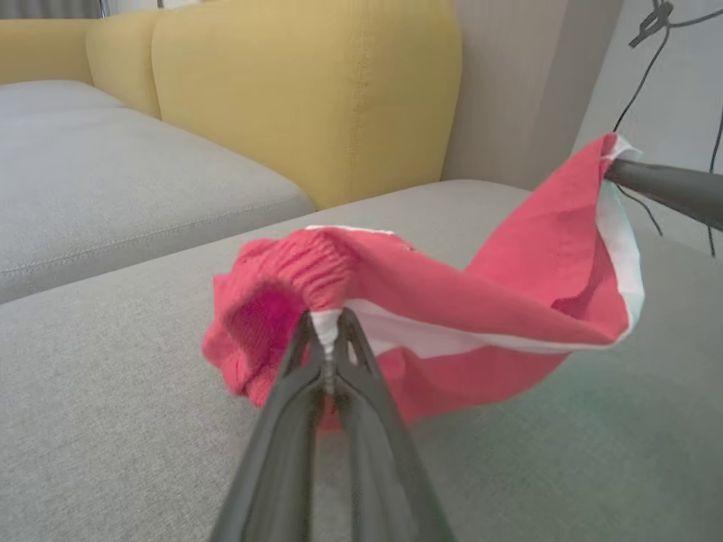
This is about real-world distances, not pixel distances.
Straight-line distance, point (98, 129) to point (203, 179): 464 mm.
Going straight from point (623, 161) to point (371, 434) covers 215 mm.
In this image, the depth of point (401, 63) is roughly 630 mm.
From the camera's viewpoint, the farther of point (224, 198) and point (483, 417) is point (224, 198).
Straight-line distance, point (483, 417) to point (401, 63): 592 mm.
Of point (98, 129) and point (623, 161), nearest the camera position is point (623, 161).
The range from the camera to point (203, 179) is 625 mm.
From the lens, point (371, 434) is about 65 mm away.
